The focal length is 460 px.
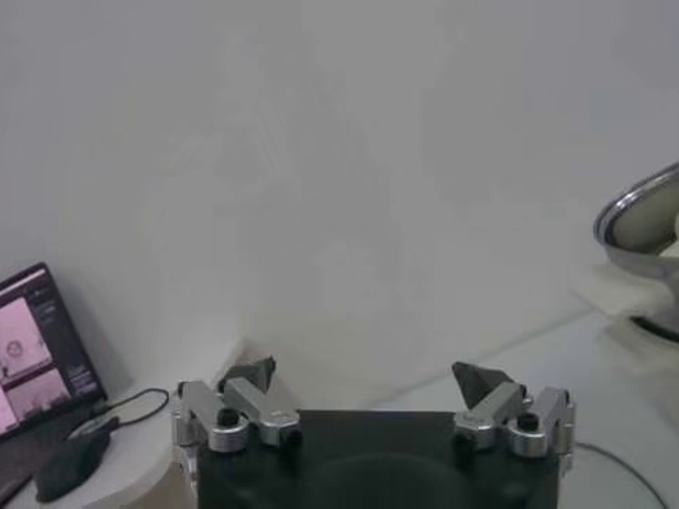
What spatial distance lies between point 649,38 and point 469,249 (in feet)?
1.21

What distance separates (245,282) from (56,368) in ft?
1.15

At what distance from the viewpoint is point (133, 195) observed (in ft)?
2.35

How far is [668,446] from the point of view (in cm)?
43.0

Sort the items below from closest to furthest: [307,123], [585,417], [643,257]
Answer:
[643,257], [585,417], [307,123]

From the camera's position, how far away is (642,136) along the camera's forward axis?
62.8cm

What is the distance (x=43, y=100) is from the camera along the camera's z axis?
2.280ft

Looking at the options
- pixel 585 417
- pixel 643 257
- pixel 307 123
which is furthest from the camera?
pixel 307 123

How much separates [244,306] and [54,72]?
45.2 centimetres

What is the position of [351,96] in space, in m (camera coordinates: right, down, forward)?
(0.018, -0.227, 0.653)

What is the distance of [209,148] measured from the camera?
689mm

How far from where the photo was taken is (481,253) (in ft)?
2.26

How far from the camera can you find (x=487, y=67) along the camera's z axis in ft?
2.06

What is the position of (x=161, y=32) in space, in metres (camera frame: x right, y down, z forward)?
(-0.257, -0.320, 0.658)

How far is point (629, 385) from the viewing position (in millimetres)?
524

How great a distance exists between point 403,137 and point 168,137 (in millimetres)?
353

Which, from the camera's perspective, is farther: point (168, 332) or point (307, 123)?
point (168, 332)

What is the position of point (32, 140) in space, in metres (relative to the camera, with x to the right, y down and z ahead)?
(-0.477, -0.177, 0.710)

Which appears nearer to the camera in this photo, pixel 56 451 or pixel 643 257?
pixel 643 257

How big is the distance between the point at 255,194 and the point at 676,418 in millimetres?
582

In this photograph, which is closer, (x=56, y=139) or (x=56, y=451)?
(x=56, y=451)

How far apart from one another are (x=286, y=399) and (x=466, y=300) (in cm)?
34.4

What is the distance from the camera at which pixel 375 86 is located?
64.8 centimetres
